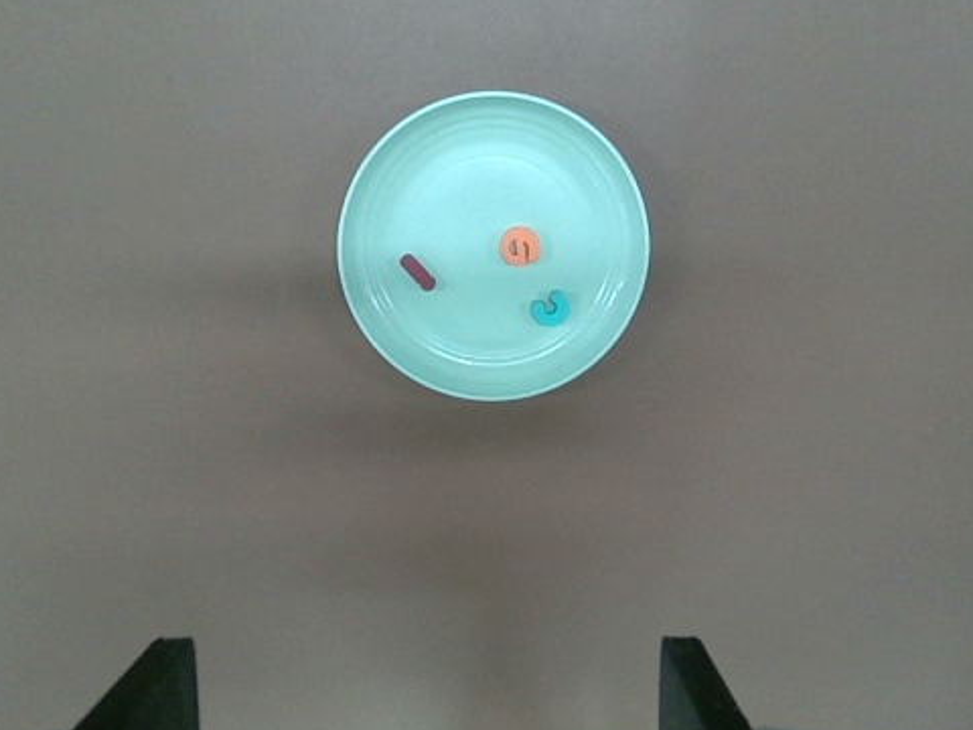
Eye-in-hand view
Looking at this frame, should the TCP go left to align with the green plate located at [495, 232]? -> No.
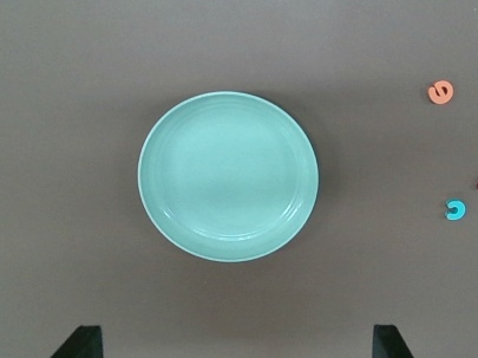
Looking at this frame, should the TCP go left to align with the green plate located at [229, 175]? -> Yes.
